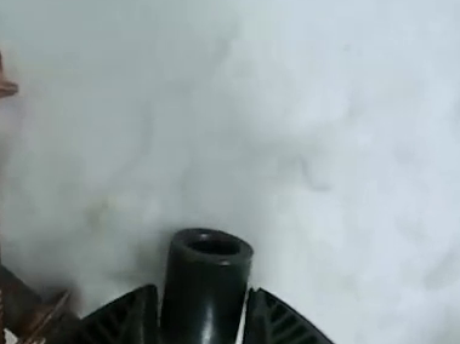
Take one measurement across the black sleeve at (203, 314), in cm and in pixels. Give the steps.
Physical size ≈ 1.8 cm
Opposite edges: (161, 308), (240, 320)
Size in the image = √((240 − 161)² + (320 − 308)²) = 80 px
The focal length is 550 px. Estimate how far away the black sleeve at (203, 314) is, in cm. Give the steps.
Depth = focal length × physical size / size in the image = 550 × 1.8 / 80 = 12.4 cm
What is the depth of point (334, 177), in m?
0.124
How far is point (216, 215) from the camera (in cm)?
12.7
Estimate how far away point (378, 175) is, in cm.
12.5
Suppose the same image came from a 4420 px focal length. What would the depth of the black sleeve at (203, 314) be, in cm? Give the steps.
Depth = focal length × physical size / size in the image = 4420 × 1.8 / 80 = 99.5 cm
